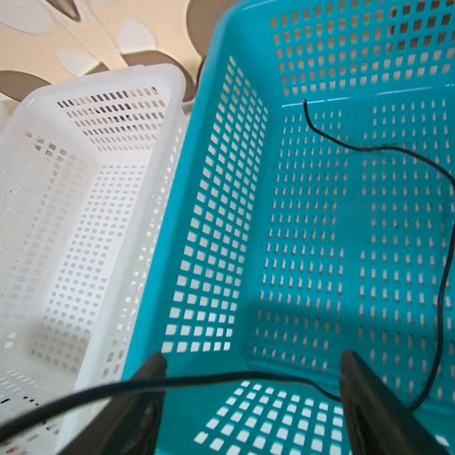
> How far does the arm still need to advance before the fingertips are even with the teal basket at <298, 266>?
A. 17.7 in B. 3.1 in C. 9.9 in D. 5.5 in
D
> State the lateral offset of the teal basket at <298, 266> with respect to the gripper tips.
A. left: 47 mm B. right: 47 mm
B
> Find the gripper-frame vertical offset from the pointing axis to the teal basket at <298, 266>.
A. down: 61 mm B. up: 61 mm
A
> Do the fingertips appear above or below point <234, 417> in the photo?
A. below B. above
B
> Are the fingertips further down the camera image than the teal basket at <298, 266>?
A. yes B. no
A
